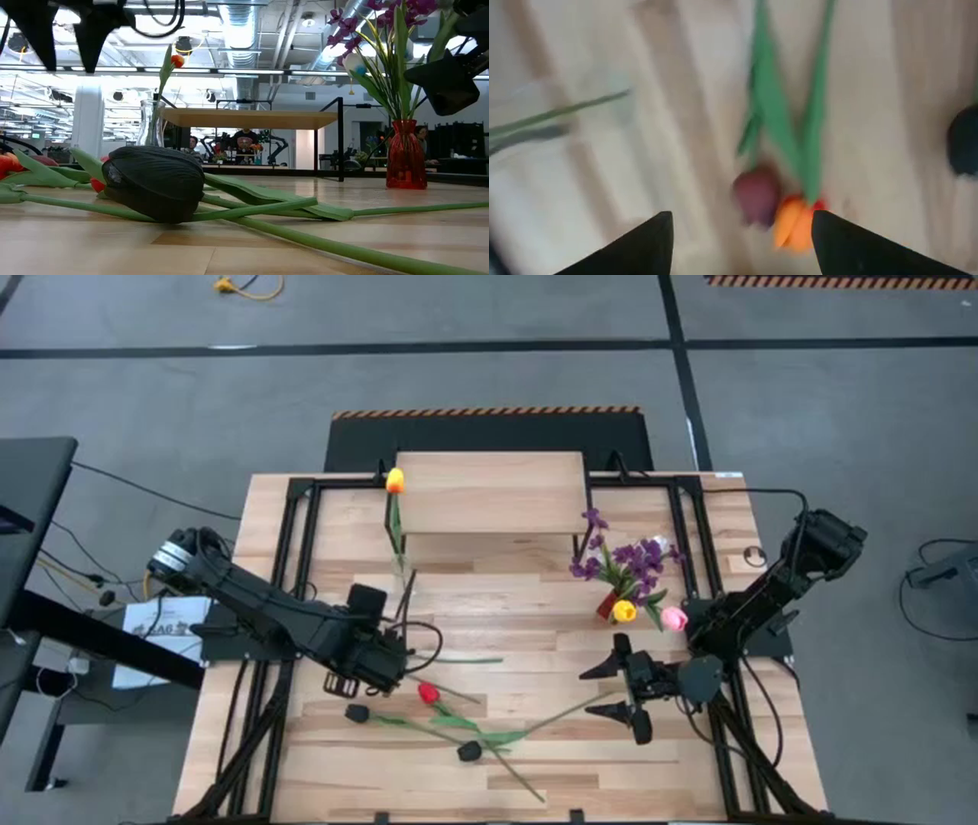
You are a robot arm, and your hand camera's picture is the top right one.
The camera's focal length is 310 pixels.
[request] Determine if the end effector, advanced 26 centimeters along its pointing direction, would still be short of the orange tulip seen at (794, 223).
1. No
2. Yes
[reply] 1. No
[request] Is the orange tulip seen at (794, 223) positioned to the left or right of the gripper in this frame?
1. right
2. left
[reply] 1. right
